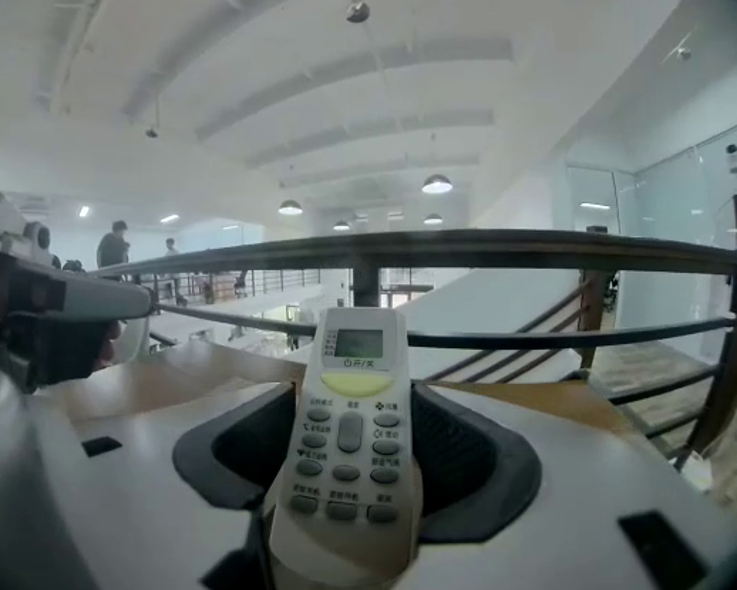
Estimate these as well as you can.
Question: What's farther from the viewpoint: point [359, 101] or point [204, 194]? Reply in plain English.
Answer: Given point [359, 101] and point [204, 194], the farther one from the lens is point [204, 194].

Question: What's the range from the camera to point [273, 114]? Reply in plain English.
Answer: The camera's distance to point [273, 114] comes out to 9.3 feet.

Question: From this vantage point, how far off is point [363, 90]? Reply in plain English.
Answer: The camera's distance to point [363, 90] comes out to 8.3 feet.

